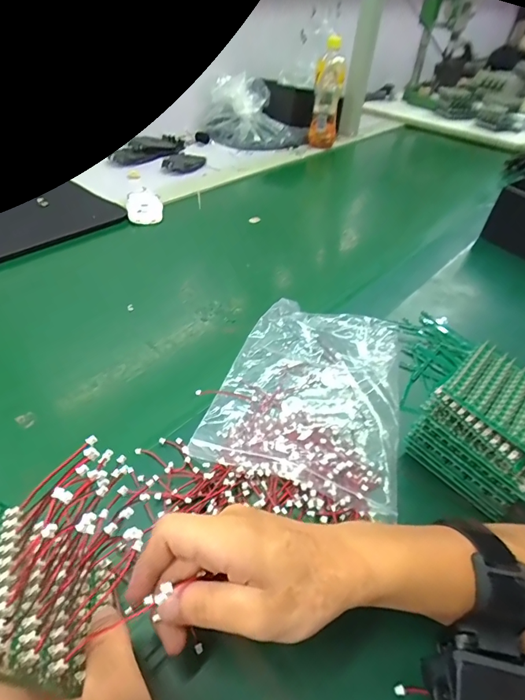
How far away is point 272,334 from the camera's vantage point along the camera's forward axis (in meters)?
0.465

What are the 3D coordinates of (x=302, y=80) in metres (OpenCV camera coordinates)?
(0.106, -0.708, 1.092)

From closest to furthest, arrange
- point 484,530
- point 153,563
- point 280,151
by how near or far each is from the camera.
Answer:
point 153,563
point 484,530
point 280,151

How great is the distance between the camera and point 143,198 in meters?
0.715

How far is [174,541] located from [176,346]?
0.268m

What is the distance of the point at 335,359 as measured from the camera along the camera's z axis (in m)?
0.447

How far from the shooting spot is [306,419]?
37.3 centimetres

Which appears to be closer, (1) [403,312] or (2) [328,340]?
(2) [328,340]

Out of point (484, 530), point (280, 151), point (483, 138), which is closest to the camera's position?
point (484, 530)

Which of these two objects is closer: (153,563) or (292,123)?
(153,563)

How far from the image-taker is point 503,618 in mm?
232

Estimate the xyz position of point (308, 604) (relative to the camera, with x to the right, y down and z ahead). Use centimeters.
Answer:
(2.4, 13.3, 21.7)

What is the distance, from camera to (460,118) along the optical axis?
50.58 inches

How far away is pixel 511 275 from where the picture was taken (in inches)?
31.13

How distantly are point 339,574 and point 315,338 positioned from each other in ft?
0.917

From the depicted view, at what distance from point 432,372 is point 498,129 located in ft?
3.719

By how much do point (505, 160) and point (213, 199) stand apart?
761 mm

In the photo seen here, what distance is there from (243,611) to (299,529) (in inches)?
2.00

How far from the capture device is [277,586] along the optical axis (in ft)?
0.704

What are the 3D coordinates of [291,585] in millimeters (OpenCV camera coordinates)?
(15, 122, 216)

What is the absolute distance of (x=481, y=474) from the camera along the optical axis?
322 mm

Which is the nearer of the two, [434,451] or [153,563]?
[153,563]

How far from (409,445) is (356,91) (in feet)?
3.317
